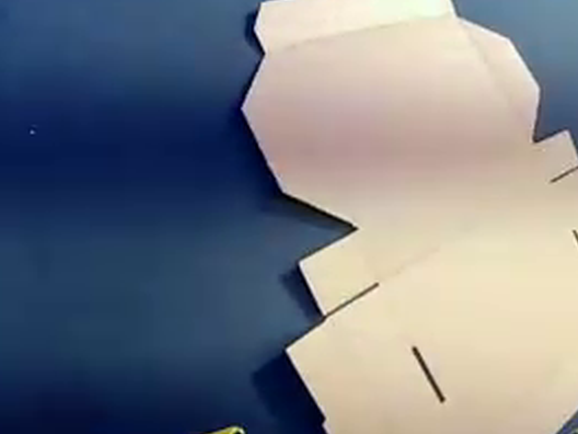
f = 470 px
<question>Tell me if the point at (180, 123) is nearer to the camera than 0.5 m. Write 1 for yes and 0 for no.</question>
<answer>1</answer>
<question>Estimate how far from the lens the point at (351, 189) is. Give it in metres.</question>
<answer>0.298</answer>
<question>Depth reading at the point at (537, 90)? Give it in metres.</question>
<answer>0.375</answer>
<question>Does the point at (522, 7) appear closer to the camera than the point at (47, 371) in this picture? Write 1 for yes and 0 for no.</question>
<answer>0</answer>
<question>What's the depth of the point at (279, 424) in this frame? Give it in metres.</question>
<answer>0.250</answer>
<question>If I'm looking through this camera, how far away is the point at (351, 303)? Give it in metres.</question>
<answer>0.278</answer>
